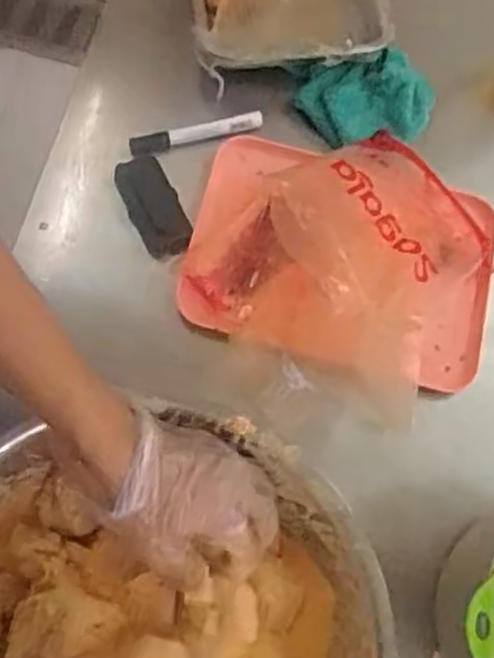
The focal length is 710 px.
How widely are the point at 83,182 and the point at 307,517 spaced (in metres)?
0.41

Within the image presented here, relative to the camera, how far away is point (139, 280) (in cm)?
72.4

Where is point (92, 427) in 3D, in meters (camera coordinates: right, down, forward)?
(-0.103, 0.065, 0.463)

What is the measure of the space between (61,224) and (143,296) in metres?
0.11

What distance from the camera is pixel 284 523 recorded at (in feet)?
2.04

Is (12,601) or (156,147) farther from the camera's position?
(156,147)

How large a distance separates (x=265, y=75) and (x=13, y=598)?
23.17 inches

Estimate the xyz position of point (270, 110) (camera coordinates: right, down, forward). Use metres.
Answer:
(0.023, -0.248, 0.804)

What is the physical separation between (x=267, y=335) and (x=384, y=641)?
28.7cm

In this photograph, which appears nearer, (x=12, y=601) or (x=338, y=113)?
(x=12, y=601)

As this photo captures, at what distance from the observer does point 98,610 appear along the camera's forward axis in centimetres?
53.6

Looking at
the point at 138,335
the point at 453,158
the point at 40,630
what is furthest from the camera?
the point at 453,158

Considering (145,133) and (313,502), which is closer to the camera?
(313,502)

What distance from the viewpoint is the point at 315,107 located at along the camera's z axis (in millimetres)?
790

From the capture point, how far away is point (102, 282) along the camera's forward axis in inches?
28.43

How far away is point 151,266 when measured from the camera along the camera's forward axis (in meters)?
0.73

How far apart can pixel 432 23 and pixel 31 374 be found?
0.61 m

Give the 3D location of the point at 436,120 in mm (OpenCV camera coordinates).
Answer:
(231, -258, 896)

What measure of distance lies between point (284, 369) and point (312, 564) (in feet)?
0.60

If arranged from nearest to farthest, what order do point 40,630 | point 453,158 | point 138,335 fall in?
point 40,630
point 138,335
point 453,158

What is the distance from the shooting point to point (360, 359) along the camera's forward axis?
2.177ft

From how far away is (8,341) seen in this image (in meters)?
0.44

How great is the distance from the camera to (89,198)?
72.9 centimetres
